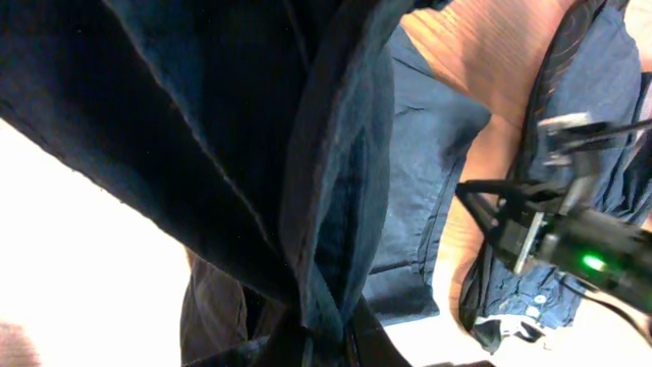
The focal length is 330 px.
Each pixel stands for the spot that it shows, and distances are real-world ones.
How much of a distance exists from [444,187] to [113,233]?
0.34 meters

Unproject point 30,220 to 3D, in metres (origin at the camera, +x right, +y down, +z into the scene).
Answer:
(-0.190, 0.023, 0.209)

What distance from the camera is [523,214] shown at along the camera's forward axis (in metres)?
0.28

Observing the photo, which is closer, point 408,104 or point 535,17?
point 408,104

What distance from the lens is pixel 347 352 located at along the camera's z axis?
0.06 m

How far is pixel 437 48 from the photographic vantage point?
0.35 metres

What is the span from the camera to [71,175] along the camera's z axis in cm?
21.4

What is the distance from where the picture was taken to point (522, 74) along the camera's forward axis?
1.460 feet

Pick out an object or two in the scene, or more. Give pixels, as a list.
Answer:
- fabric [256,134]

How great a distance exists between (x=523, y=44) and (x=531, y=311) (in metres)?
0.47

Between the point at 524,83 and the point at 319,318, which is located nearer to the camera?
the point at 319,318

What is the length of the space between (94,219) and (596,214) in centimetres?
38.0

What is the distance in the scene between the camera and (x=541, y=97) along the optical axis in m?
0.46

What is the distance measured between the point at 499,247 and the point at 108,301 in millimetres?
324

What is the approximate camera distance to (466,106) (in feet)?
1.24

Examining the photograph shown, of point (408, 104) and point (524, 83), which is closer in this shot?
point (408, 104)

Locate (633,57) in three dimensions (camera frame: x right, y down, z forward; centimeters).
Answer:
(49.2, -20.4, 52.9)

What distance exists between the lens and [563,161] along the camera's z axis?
0.853ft
